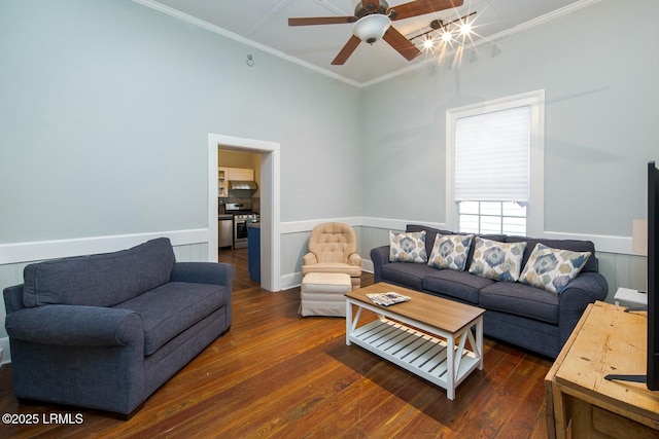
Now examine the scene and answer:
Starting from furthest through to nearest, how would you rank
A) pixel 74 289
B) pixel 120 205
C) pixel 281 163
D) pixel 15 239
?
1. pixel 281 163
2. pixel 120 205
3. pixel 15 239
4. pixel 74 289

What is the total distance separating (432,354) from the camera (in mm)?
2383

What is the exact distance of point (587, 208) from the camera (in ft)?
10.0

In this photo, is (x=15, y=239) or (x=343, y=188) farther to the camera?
(x=343, y=188)

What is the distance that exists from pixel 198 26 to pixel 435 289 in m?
3.95

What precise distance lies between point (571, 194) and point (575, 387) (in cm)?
298

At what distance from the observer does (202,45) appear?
3.44m

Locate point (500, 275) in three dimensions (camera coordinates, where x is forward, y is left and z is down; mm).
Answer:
(3033, -1741, 565)

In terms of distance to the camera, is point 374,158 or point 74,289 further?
point 374,158

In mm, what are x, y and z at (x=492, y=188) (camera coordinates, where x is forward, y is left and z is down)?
(3750, -2049, -388)

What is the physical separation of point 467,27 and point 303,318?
3.79 meters

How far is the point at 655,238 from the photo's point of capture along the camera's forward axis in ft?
2.55

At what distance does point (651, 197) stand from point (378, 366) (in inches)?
81.6

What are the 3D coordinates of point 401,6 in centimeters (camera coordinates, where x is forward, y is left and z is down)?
(220, -53, -157)

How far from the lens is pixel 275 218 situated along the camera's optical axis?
4.18m

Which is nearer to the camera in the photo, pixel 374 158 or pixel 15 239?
pixel 15 239

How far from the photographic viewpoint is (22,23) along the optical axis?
243 centimetres

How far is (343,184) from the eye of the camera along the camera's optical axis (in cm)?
505

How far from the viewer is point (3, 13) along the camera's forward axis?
2.35 meters

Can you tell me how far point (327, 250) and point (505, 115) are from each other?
2.83 metres

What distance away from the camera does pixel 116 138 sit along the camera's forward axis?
114 inches

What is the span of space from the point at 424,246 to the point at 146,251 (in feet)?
10.2

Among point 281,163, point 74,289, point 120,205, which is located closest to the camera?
point 74,289
